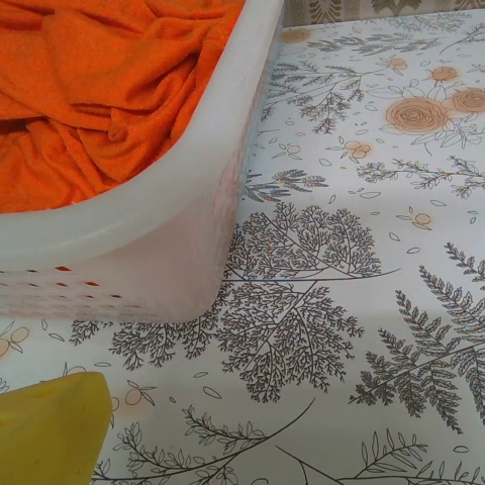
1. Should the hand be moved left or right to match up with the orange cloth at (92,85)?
left
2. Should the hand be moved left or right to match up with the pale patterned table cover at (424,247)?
right
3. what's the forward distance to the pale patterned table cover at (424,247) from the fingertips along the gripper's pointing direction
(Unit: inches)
Approximately 4 in.
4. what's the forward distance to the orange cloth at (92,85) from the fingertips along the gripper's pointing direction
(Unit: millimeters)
Roughly 110 mm ahead of the tips.
